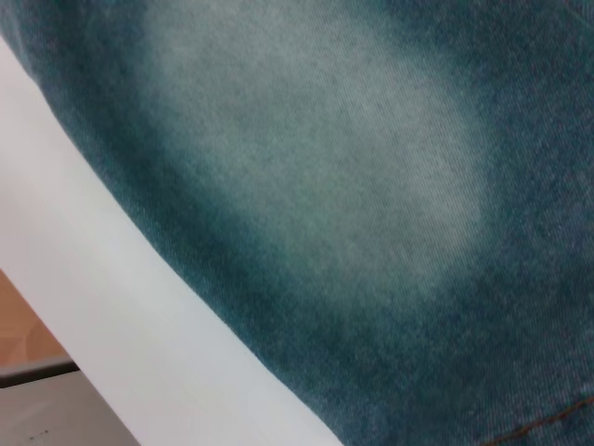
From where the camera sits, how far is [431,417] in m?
0.199

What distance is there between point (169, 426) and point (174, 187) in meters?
0.105

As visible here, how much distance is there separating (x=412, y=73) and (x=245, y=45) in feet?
0.238

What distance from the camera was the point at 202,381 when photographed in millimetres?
243

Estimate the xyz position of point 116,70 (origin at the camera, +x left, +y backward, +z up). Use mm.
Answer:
(85, -259, 70)

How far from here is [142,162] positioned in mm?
248

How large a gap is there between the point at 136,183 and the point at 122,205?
12mm

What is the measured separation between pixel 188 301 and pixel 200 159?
0.063m

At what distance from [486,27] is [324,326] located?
12.6 centimetres

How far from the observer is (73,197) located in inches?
10.71

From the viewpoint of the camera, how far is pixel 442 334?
206mm

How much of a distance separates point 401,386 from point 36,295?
18.2 centimetres

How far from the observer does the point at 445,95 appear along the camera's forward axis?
0.209 meters

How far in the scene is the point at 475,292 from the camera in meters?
0.203

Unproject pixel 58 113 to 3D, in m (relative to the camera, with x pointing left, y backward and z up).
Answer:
(0.109, -0.251, 0.049)

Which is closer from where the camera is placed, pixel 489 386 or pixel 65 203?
pixel 489 386

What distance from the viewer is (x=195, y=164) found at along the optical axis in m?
0.245

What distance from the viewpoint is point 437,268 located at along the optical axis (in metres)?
0.208

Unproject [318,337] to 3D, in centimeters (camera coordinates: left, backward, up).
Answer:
(-0.6, -21.8, -4.4)

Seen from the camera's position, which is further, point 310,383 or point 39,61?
point 39,61
